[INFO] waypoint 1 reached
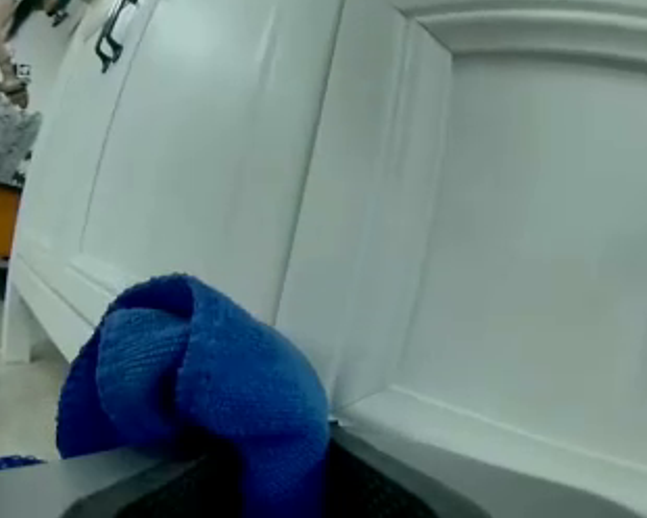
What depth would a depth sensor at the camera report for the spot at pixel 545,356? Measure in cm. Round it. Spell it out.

eight centimetres

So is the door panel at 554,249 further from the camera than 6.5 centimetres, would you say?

yes

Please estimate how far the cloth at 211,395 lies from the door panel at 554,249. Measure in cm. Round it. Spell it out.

ten centimetres

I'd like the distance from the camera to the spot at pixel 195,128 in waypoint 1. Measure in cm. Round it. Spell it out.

eighteen centimetres

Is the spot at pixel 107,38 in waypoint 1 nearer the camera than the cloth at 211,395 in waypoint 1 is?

no

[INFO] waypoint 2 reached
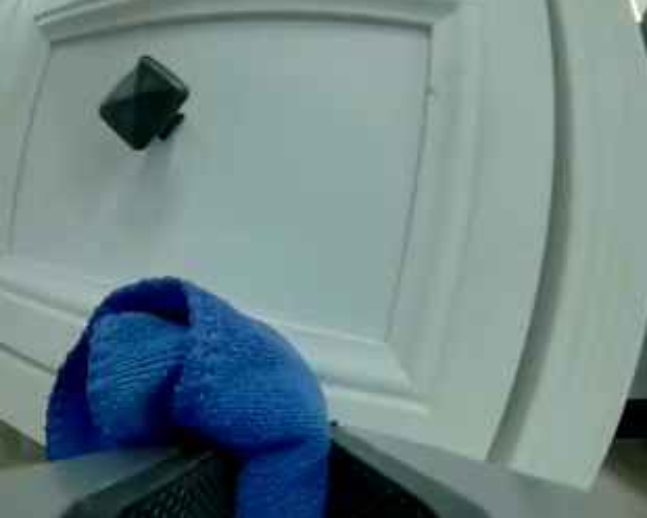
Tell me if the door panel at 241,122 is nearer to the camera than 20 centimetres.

yes

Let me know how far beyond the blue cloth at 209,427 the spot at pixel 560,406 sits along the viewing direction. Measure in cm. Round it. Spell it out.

three centimetres

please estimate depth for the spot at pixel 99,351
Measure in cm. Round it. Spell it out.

seven centimetres

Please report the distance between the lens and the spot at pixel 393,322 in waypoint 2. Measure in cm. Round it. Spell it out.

eleven centimetres

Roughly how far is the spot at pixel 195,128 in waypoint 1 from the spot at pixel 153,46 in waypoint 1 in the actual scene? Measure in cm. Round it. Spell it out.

fifteen centimetres

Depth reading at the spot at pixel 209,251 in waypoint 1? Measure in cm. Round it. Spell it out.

fifteen centimetres

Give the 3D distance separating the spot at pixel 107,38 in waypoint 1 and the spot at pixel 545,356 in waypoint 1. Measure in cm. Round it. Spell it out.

forty-three centimetres

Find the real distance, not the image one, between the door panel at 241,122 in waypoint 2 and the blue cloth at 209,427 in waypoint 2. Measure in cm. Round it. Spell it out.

eleven centimetres

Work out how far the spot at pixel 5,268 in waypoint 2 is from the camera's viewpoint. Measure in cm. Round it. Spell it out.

twelve centimetres

